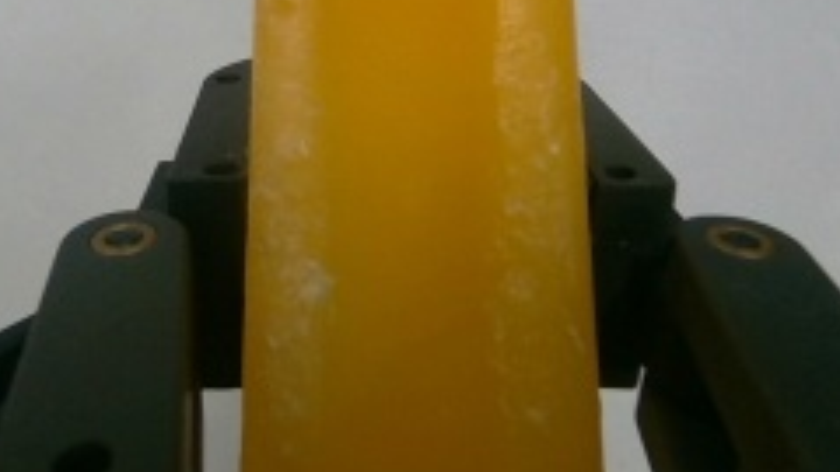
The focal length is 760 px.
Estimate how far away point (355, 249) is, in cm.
7.2
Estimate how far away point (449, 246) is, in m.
0.072
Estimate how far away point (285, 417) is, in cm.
6.9
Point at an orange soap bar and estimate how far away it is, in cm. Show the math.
Location: (418, 379)
Edges: (253, 139), (582, 139)
Apparent size = 582 - 253 = 329 px
Actual size ≈ 3.3 cm
Distance = focal length × actual size / apparent size = 760 × 3.3 / 329 = 7.6 cm
